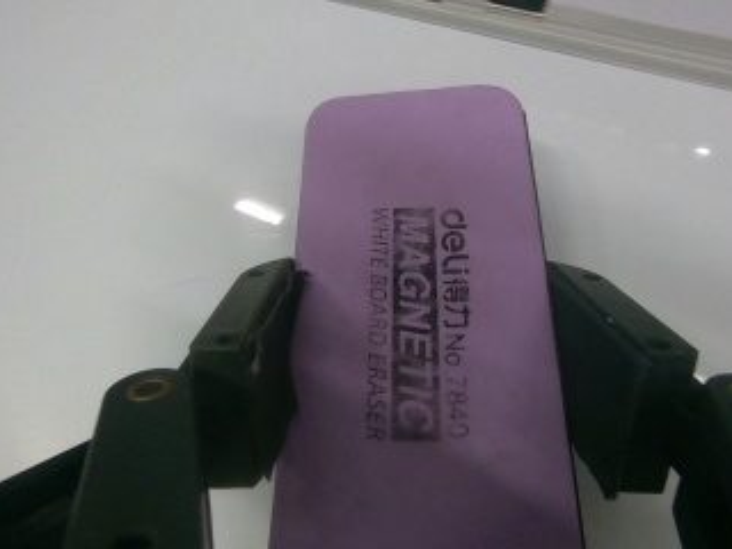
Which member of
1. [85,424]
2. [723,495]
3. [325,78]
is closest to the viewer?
[723,495]

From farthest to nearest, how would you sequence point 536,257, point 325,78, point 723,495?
point 325,78, point 536,257, point 723,495

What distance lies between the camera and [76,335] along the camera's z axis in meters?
0.135

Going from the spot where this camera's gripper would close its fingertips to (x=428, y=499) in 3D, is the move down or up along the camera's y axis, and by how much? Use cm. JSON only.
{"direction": "down", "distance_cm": 2.7}

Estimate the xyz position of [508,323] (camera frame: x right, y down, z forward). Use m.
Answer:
(0.023, 0.008, 0.081)

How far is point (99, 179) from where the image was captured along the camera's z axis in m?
0.155

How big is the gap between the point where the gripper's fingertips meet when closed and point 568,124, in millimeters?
75

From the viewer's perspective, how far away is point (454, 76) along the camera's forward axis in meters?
0.153

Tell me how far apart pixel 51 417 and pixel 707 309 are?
0.164 meters

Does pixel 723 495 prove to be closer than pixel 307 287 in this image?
Yes

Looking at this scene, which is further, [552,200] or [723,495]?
[552,200]

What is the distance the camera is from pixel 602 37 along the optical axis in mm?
151

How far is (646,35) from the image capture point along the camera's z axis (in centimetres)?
15.0

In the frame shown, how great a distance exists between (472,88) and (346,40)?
8.2cm

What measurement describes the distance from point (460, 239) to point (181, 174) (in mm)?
100

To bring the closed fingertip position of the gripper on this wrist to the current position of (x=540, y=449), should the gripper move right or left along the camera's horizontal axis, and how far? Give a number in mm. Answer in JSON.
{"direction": "right", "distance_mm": 17}

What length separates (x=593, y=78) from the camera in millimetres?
146

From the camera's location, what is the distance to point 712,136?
5.28 inches

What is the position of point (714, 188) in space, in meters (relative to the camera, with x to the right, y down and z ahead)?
(0.091, -0.022, 0.128)

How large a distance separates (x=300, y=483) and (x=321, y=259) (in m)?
0.037

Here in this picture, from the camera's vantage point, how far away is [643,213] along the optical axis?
0.128 meters

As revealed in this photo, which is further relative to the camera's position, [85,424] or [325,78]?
[325,78]

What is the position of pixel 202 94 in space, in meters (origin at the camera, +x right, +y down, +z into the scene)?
(-0.054, -0.059, 0.164)

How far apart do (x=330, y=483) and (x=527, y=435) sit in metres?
0.031

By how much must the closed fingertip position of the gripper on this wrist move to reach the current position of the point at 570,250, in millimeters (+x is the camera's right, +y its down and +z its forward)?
(43, -13, 14)

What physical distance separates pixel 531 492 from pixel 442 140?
0.063 meters

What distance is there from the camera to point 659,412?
0.216 feet
